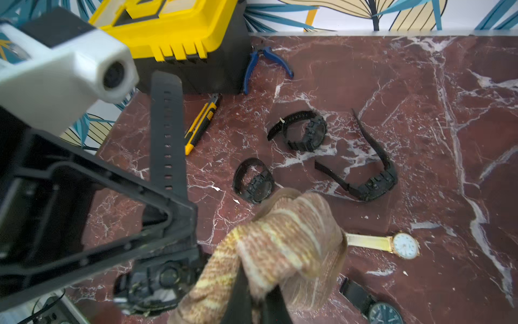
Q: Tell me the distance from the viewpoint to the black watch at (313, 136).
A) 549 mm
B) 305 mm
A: B) 305 mm
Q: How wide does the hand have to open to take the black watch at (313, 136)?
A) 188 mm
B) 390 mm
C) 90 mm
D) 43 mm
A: C) 90 mm
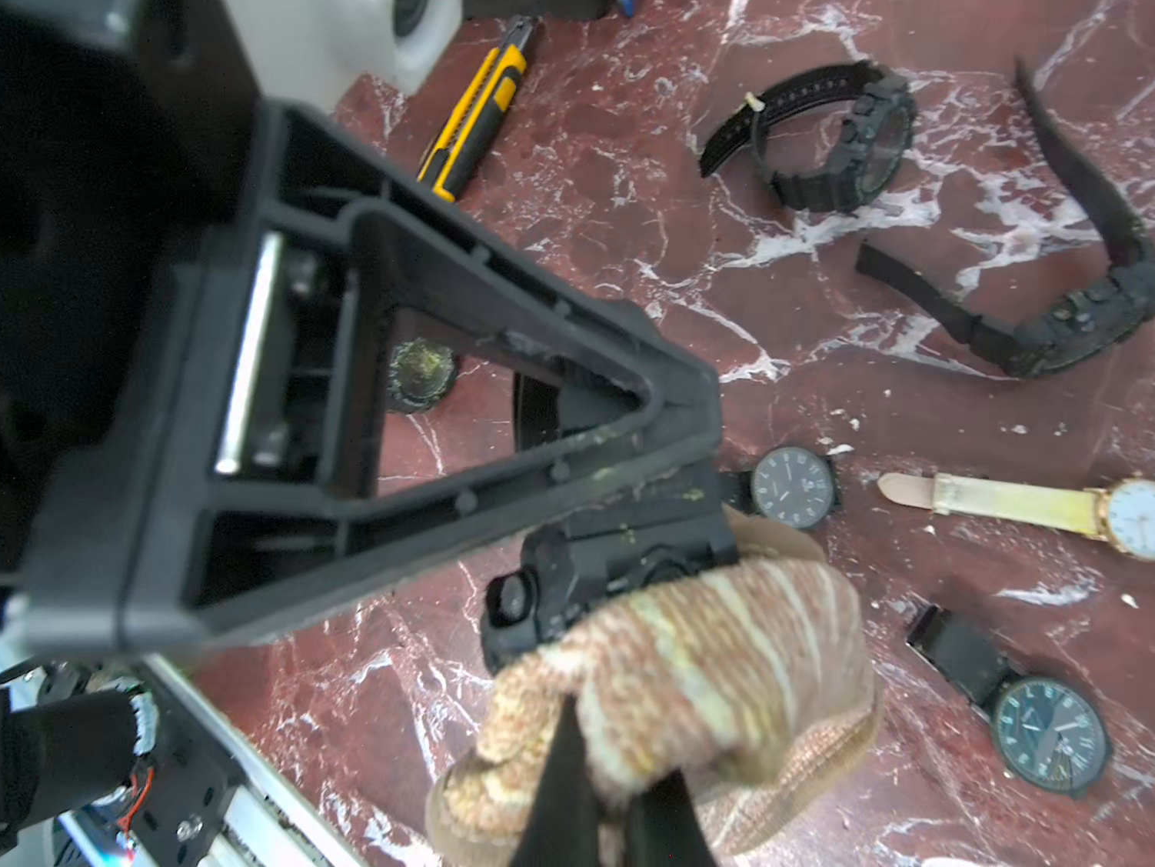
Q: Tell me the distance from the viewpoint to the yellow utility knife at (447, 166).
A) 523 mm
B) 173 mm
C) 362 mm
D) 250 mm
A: C) 362 mm
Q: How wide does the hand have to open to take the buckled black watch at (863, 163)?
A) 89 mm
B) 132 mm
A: A) 89 mm
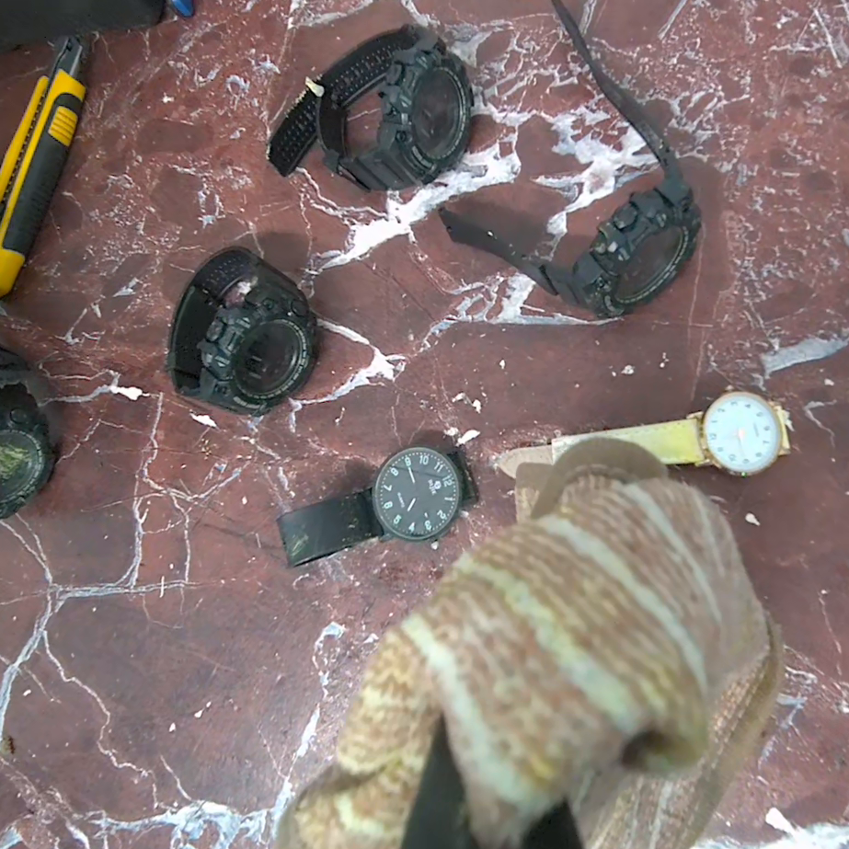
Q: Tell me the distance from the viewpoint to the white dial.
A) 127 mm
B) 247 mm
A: B) 247 mm
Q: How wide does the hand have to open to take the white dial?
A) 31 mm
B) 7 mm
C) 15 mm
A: A) 31 mm
